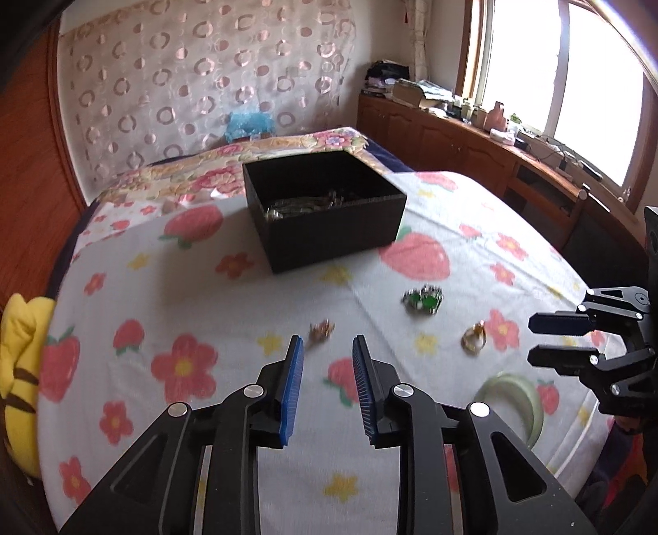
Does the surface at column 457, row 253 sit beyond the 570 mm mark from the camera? nope
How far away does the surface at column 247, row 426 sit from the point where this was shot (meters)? around 0.061 m
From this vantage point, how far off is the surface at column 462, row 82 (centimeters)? around 126.1 cm
